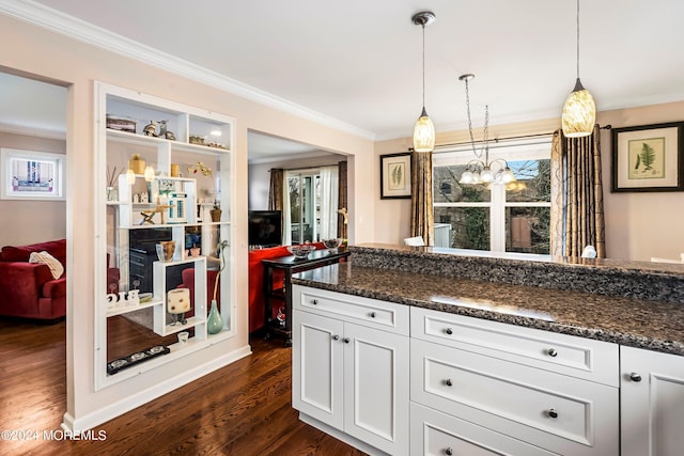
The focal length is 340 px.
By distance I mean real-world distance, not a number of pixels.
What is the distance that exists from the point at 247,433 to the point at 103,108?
7.42ft

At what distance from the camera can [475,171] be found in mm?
4137

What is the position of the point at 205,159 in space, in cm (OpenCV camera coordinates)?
(-118, -59, 295)

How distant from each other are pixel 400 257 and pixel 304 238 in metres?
4.96

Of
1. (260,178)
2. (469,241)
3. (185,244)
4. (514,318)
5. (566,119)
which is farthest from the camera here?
(260,178)

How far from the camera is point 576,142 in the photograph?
3891mm

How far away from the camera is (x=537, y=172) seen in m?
4.37

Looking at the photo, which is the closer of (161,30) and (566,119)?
(566,119)

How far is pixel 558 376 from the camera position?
1.28 metres

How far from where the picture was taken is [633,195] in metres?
3.74

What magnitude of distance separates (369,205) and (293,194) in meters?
2.32

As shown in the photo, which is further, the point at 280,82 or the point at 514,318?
the point at 280,82

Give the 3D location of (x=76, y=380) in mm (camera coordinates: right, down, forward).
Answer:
(-1652, 951, 2115)

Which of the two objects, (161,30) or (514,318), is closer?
(514,318)

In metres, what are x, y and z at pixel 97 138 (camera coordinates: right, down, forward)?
(-1.57, -0.58, 2.19)

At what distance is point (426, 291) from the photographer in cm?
175

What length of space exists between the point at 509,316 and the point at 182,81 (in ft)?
9.22

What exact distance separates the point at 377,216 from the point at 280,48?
11.4ft

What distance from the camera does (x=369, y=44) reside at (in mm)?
2447

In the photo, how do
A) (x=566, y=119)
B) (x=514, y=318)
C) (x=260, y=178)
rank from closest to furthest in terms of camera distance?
(x=514, y=318) → (x=566, y=119) → (x=260, y=178)

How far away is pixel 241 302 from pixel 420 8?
2711 millimetres

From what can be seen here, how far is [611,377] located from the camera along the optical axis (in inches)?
46.5

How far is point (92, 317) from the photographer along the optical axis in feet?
7.19
